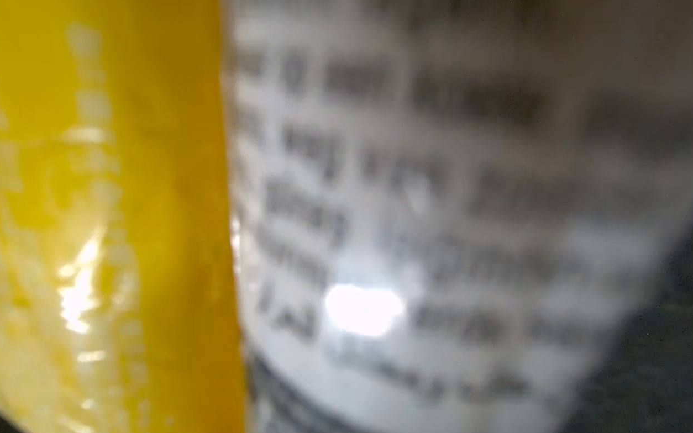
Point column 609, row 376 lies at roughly 6.3 centimeters from the camera.
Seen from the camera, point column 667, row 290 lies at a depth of 5.6 centimeters.
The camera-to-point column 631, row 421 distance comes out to 6.3 centimeters.
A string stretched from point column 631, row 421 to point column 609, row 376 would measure 0.8 centimeters.
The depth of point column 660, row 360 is 5.8 centimeters.
